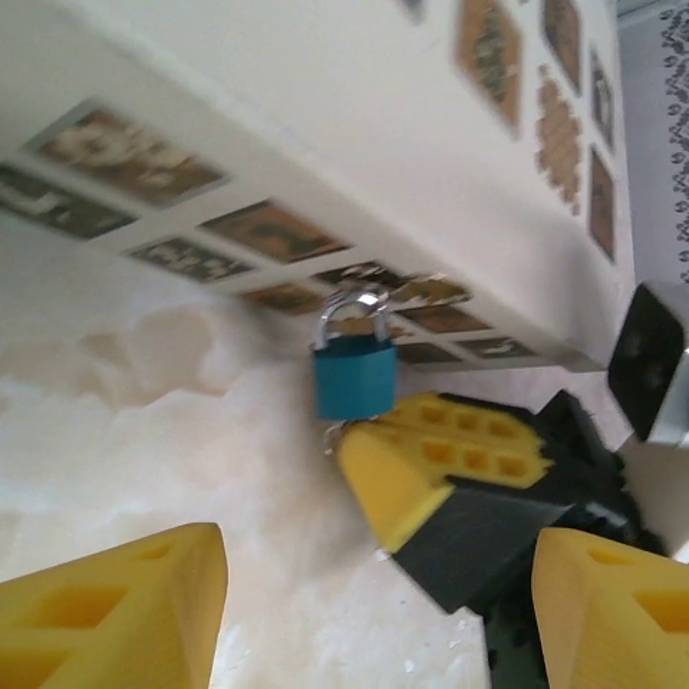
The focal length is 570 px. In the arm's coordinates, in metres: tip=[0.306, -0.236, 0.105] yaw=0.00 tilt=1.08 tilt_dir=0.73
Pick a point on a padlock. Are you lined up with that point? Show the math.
Padlock: at (353, 365)
Where the gripper would land if it went straight down: (99, 515)
Error right in the image ~ 0.046 m
Error up in the image ~ 0.041 m
Image right, in the arm's axes = (cos(yaw), sin(yaw)) = (cos(0.00), sin(0.00)) = (1.000, 0.000)
Image up, in the arm's axes = (-sin(yaw), cos(yaw)) = (0.000, 1.000)
Move = error right * image right + error up * image up = 0.046 * (1.000, 0.000) + 0.041 * (0.000, 1.000) = (0.046, 0.041) m
New position = tip + move = (0.306, -0.236) + (0.046, 0.041) = (0.352, -0.195) m
Distance to move = sqrt(0.046**2 + 0.041**2) = 0.062 m
Lined up (within 0.02 m)? 0.062 >= 0.02, so no
